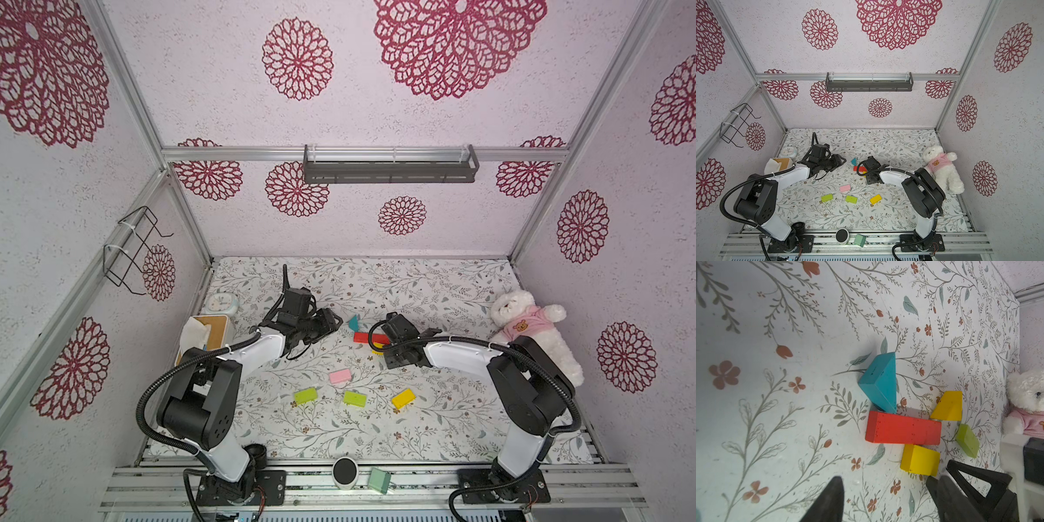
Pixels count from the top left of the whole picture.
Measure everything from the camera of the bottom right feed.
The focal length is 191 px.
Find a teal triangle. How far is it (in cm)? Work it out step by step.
Position in the image: (880, 380)
Edge pixels: (876, 356), (878, 407)
Size in pixels = √((878 - 876)² + (407 - 356)²) = 51 px
Real size ≈ 5.1 cm
Distance from the camera = focal length × real size / size in pixels = 191 × 5.1 / 51 = 19.1 cm
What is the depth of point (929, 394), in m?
0.276
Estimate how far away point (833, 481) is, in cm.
8.9
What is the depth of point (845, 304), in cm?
18.7
